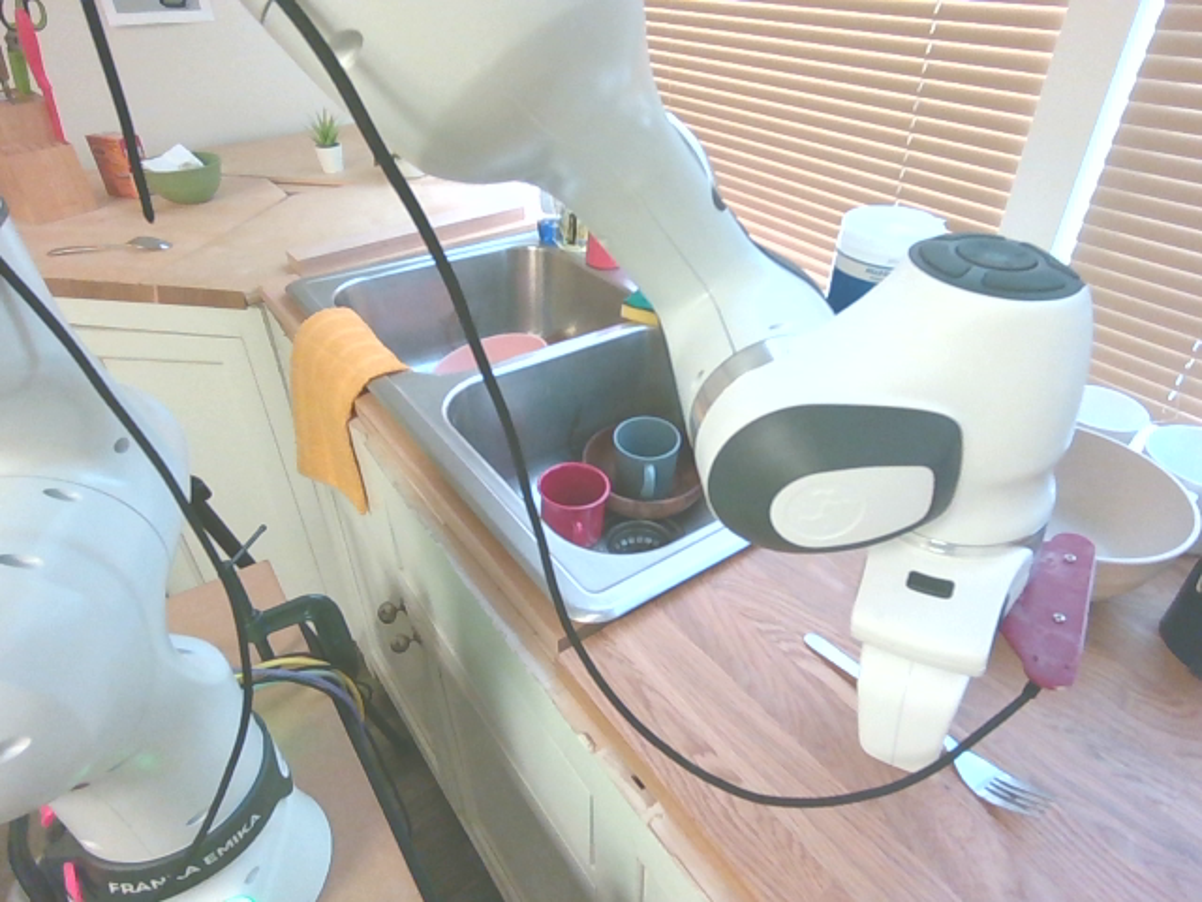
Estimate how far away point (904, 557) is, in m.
0.375
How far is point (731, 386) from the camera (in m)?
0.336
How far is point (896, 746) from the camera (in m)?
0.383
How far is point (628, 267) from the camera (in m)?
0.386
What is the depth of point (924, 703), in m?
0.361
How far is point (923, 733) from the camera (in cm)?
36.8
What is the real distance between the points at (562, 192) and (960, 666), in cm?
28.5
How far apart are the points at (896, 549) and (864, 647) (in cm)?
5.2
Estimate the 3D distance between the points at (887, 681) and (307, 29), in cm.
36.4
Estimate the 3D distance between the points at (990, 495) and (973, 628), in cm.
6.3
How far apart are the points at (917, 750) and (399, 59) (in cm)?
38.0
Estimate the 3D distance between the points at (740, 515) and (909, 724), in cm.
14.6
